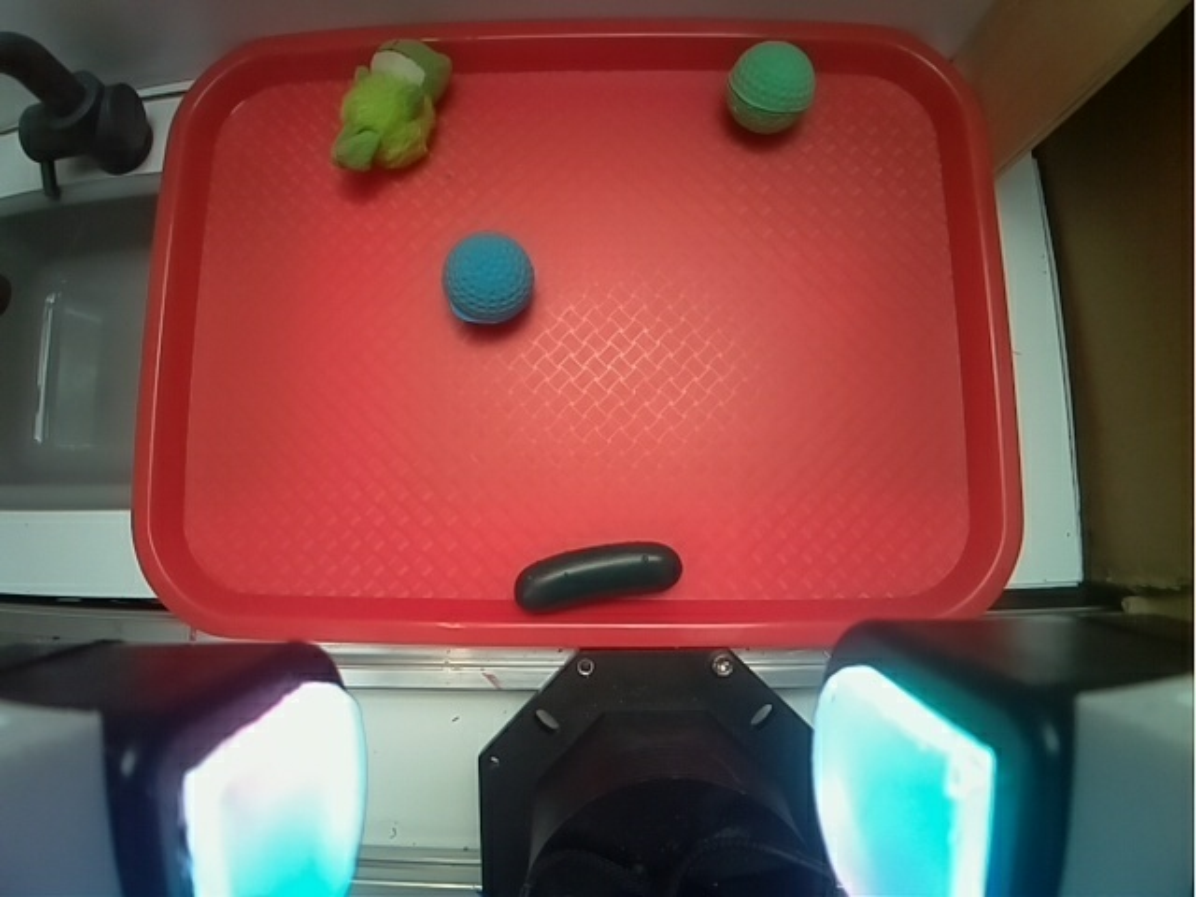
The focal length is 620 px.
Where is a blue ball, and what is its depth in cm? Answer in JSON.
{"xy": [488, 277], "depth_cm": 28.6}
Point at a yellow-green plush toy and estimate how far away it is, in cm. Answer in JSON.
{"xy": [389, 107], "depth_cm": 30.0}
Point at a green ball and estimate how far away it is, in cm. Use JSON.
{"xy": [770, 88], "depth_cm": 29.0}
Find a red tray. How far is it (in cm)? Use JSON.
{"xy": [580, 477], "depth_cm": 30.2}
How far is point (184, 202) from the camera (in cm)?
31.2
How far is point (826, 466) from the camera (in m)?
0.301
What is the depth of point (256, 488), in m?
0.304
